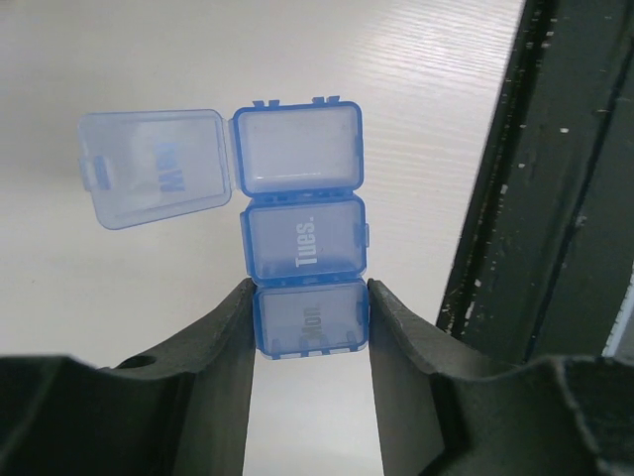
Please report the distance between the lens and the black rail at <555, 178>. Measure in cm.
29.1
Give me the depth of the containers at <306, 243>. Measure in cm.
12.7
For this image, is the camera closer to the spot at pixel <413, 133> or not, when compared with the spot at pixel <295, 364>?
yes
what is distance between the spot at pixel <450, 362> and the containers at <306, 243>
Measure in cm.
6.6
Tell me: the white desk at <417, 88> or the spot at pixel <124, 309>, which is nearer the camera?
white desk at <417, 88>
